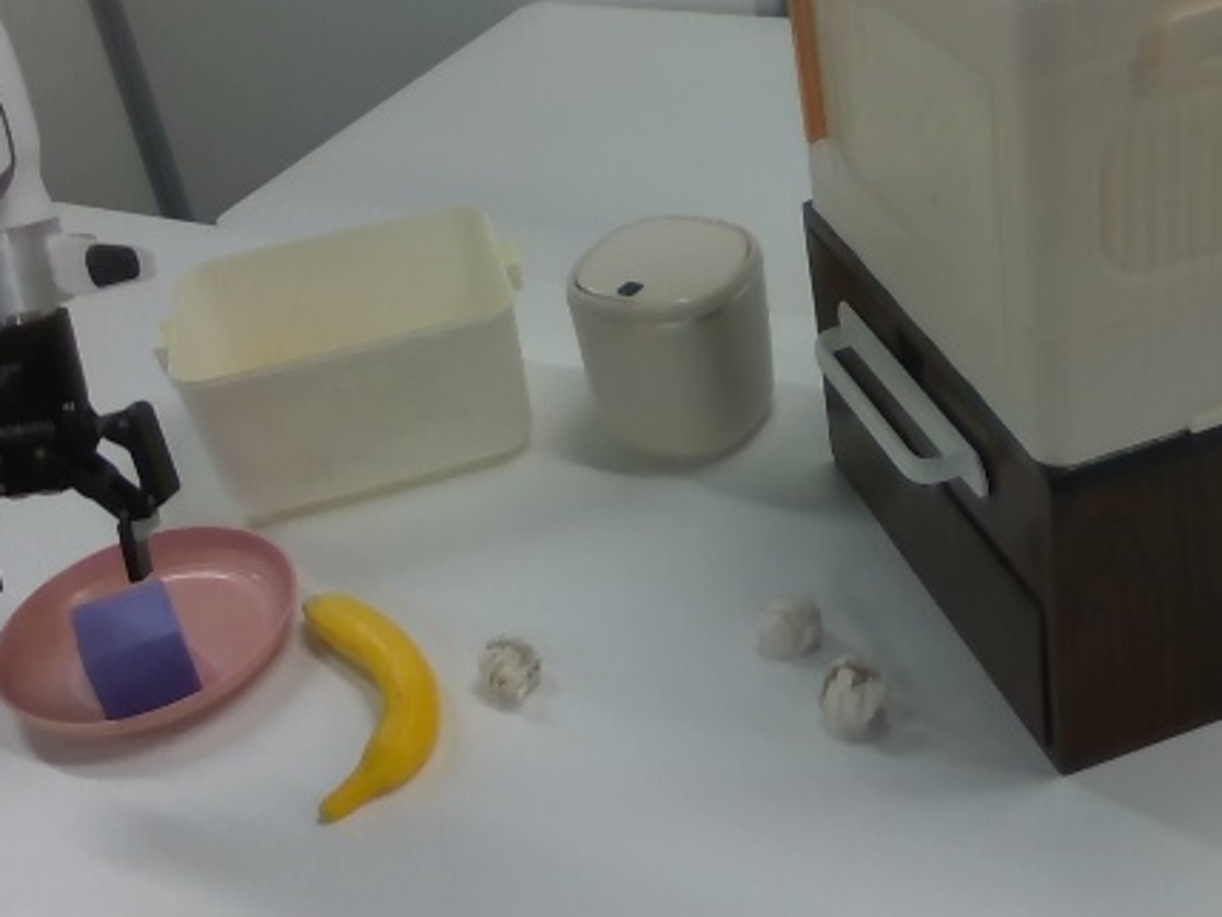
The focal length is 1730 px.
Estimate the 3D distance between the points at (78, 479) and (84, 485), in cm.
0.5
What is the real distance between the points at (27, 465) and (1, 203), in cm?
15.7
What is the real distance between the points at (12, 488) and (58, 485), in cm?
2.7
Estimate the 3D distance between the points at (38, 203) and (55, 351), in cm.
8.4
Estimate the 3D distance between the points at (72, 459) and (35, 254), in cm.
12.2
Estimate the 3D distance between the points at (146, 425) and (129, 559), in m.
0.080
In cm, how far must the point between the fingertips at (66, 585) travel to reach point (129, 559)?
4.9
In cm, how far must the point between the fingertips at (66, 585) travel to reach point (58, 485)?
6.7
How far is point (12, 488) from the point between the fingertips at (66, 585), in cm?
6.8
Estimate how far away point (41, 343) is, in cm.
97.5
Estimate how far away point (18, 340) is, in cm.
96.5
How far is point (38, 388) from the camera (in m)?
0.975
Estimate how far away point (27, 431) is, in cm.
99.8
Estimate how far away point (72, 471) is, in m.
0.998
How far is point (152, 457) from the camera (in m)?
1.006
